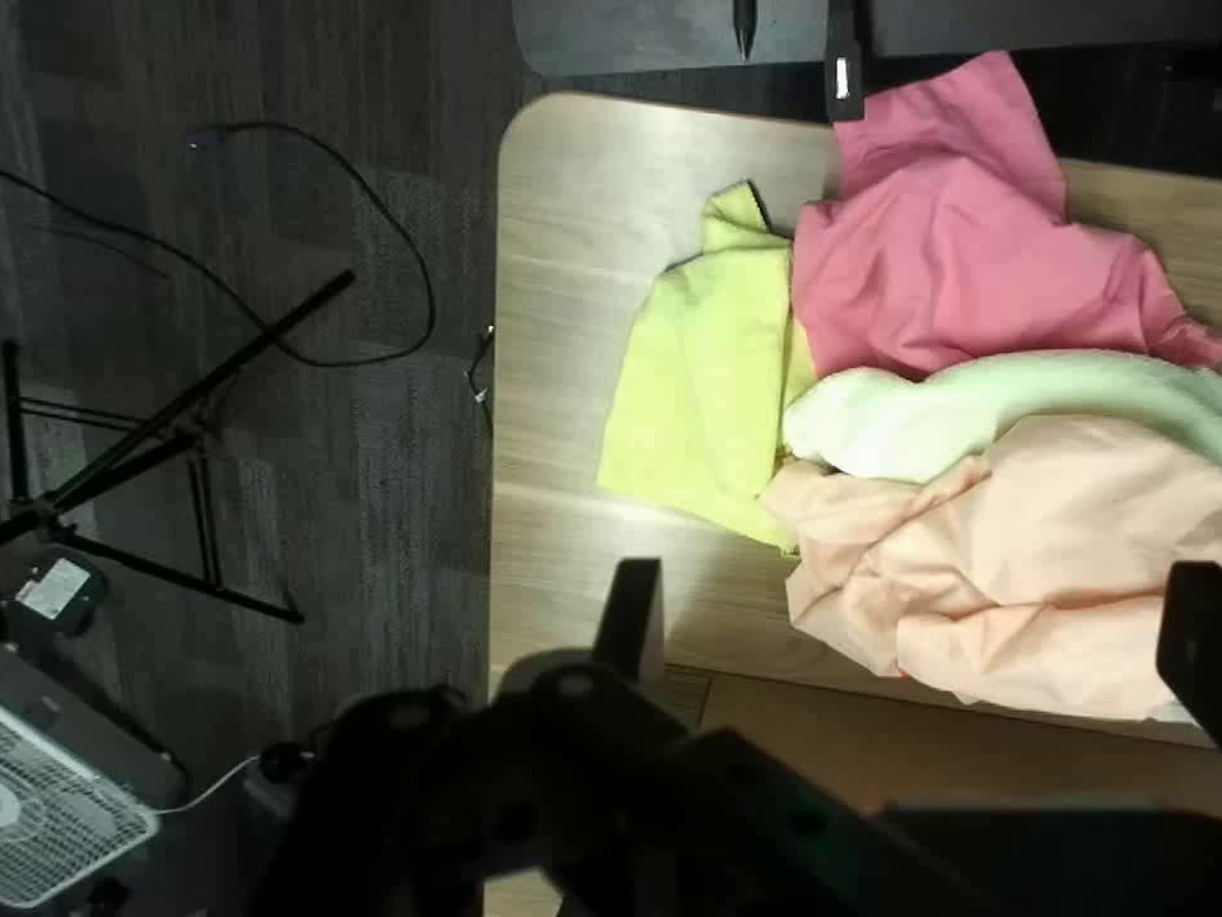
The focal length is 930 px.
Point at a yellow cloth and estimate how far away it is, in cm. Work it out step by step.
Location: (716, 361)
Endpoints: (632, 331), (815, 379)
Size in the image = sqrt((815 - 632)^2 + (379 - 331)^2) = 189 px
Real size: about 12.7 cm
Depth = focal length * real size / size in the image = 930 * 12.7 / 189 = 62.5 cm
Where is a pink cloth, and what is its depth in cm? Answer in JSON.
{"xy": [975, 581], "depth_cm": 57.4}
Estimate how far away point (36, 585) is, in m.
1.77
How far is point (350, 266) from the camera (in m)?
1.48
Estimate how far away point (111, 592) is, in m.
1.81
